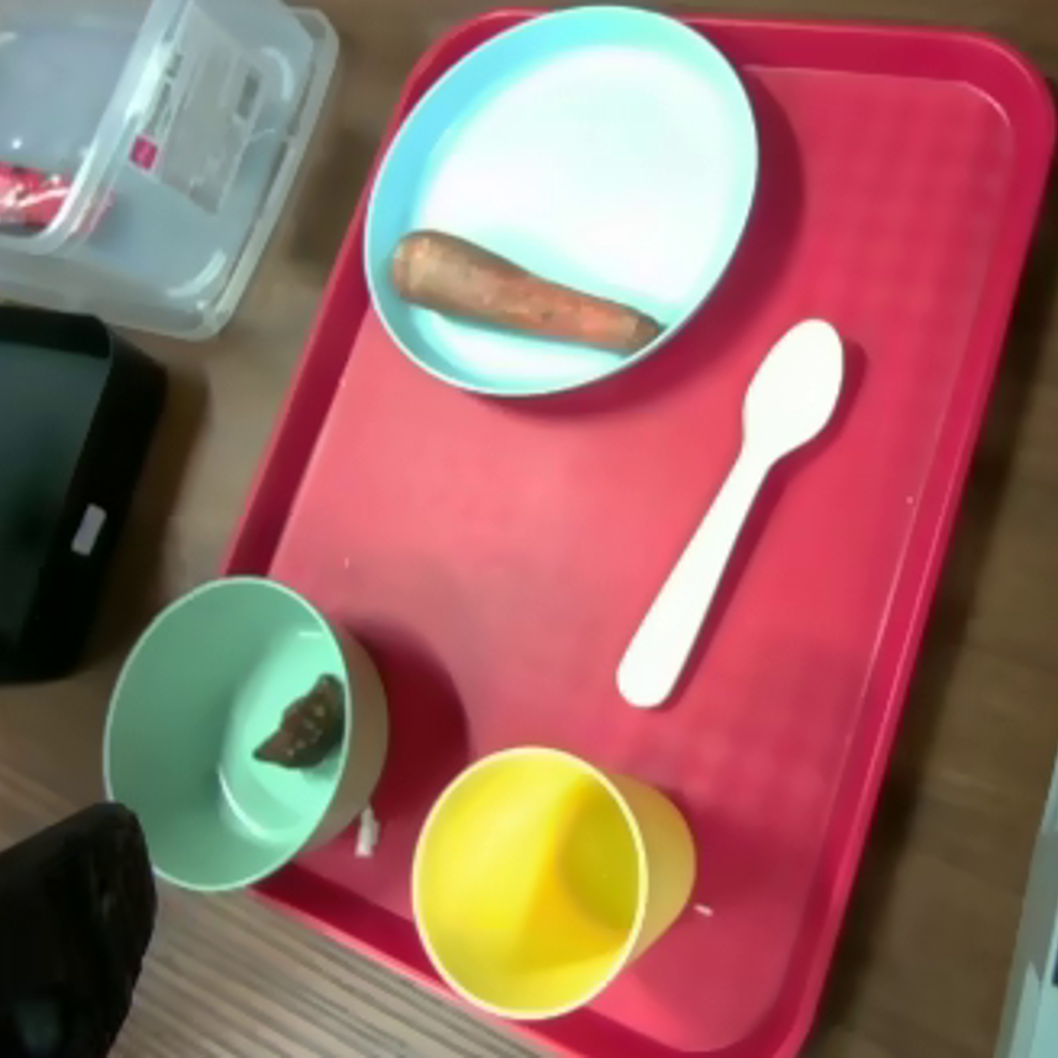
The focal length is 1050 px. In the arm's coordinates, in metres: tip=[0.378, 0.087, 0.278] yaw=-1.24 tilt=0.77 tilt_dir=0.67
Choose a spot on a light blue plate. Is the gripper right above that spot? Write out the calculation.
Light blue plate: pixel (575, 149)
Going straight down, the gripper lands at: (911, 807)
Gap right in the image ≈ -0.130 m
Gap up in the image ≈ 0.283 m
Image right, in the arm's axes = (cos(yaw), sin(yaw)) = (cos(-1.24), sin(-1.24)) = (0.325, -0.946)
Image up, in the arm's axes = (-sin(yaw), cos(yaw)) = (0.946, 0.325)
Move = gap right × image right + gap up × image up = -0.130 × (0.325, -0.946) + 0.283 × (0.946, 0.325) = (0.225, 0.215) m
Goal = tip + move = (0.378, 0.087) + (0.225, 0.215) = (0.603, 0.302) m
Distance to move = √(0.225² + 0.215²) = 0.311 m
Lined up (within 0.02 m)? 0.311 ≥ 0.02, so no
